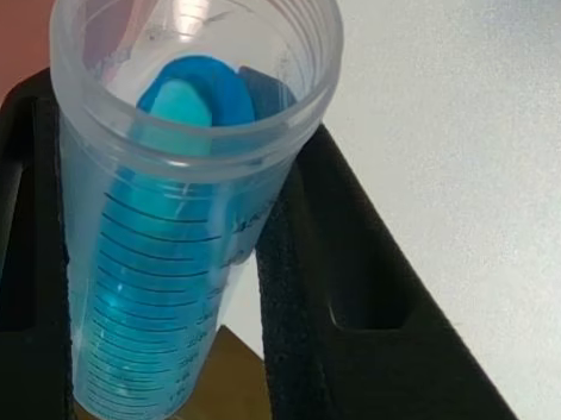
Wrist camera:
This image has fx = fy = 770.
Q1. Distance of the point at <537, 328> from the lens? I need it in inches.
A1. around 11.9 in

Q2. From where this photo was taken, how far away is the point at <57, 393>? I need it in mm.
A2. around 74 mm

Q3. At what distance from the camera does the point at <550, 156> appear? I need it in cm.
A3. around 25.4 cm

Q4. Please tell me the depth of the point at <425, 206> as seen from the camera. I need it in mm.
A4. around 288 mm

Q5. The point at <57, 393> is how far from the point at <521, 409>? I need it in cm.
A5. around 28.6 cm

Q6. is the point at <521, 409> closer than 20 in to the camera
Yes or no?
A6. yes

